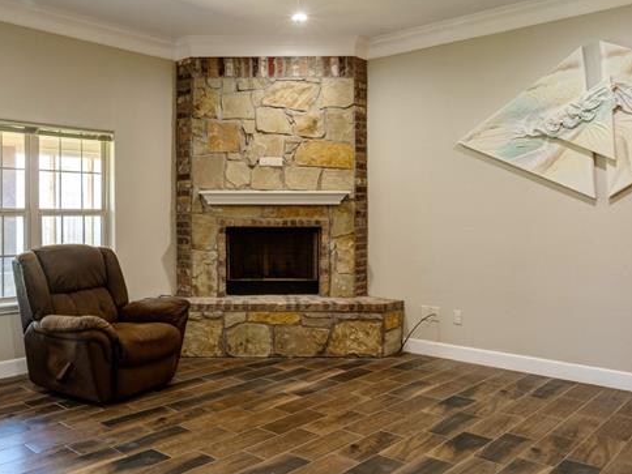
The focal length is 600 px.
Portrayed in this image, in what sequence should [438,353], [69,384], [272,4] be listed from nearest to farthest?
[69,384] < [272,4] < [438,353]

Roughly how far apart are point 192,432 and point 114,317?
4.78 ft

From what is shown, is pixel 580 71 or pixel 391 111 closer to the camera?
pixel 580 71

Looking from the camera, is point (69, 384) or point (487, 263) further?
point (487, 263)

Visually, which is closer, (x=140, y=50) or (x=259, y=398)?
(x=259, y=398)

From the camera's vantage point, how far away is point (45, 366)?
3.98 meters

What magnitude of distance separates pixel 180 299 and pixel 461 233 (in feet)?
8.28

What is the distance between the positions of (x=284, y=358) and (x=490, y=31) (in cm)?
330

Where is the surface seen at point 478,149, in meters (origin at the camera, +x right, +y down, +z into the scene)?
(1.34, -0.76, 5.37)

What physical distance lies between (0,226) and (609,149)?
4663 mm

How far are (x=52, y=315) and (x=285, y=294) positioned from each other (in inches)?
94.3

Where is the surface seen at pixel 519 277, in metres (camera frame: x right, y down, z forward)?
(1.61, 0.32, 5.26)

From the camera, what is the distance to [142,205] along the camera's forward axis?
5454 mm

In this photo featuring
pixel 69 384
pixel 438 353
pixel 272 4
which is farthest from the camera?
pixel 438 353

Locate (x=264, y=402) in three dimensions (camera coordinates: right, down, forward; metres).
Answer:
(-0.37, 1.11, 4.11)

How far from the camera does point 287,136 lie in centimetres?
574

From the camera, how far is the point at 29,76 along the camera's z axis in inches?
176

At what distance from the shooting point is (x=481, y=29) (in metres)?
5.32

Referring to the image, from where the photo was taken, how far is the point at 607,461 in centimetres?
345

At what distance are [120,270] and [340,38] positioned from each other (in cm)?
298

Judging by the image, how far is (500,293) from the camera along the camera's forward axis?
5.35 metres

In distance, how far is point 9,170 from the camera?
4.51 m

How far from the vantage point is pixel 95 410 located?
379 centimetres
